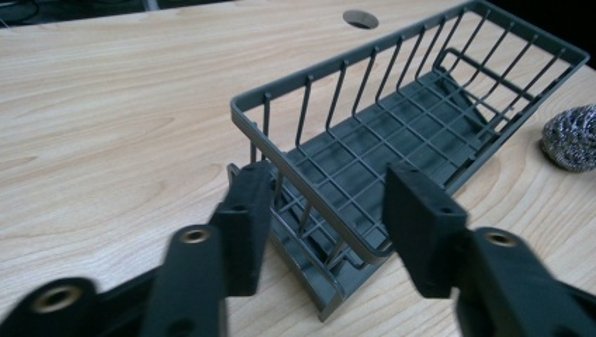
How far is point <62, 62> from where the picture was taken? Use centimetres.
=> 28.0 cm
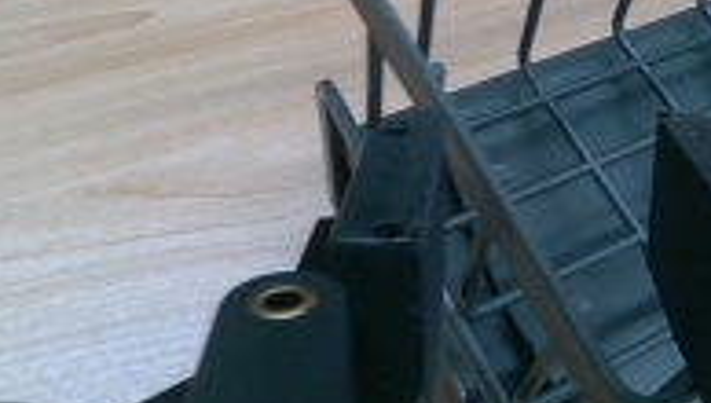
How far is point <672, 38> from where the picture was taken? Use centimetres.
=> 22.4 cm
